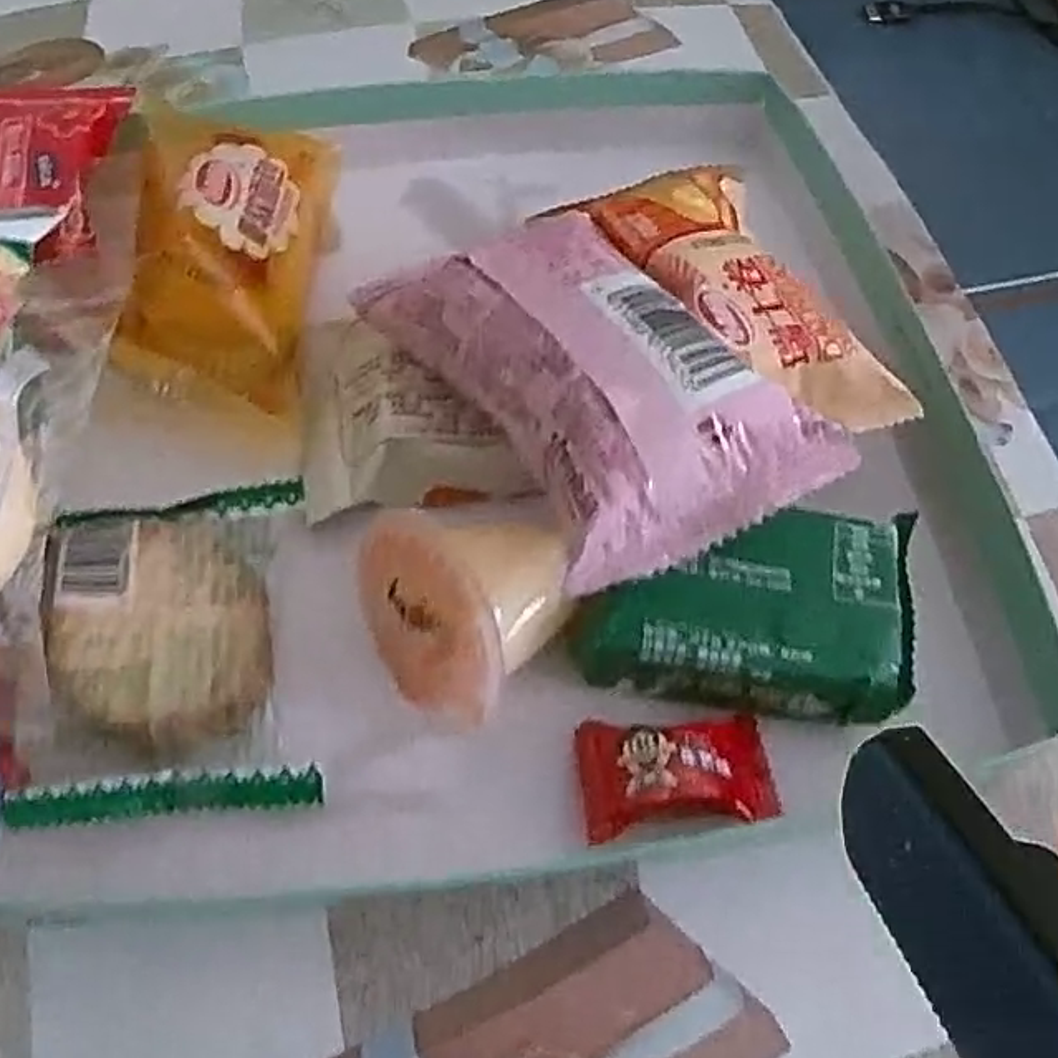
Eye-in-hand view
Suppose the robot's fingers can barely span the small red candy at 669,772. Would they span the orange pack at 230,259? no
If the small red candy at 669,772 rested centered on top of the orange pack at 230,259, would it hide the orange pack at 230,259 from a camera looking straight down? no
If this photo were flipped vertically, which side of the pink pack at 593,388 would the round cake appear on, right or left? left
Which half of a mirrored copy of this photo contains the green pack at 759,621, right or left? left
Were this image turned on its side counterclockwise, would the green pack at 759,621 be shown above or below the round cake? above
If the image is turned a quarter turn counterclockwise, does the pink pack at 593,388 end up lower or higher than the orange pack at 230,259? higher
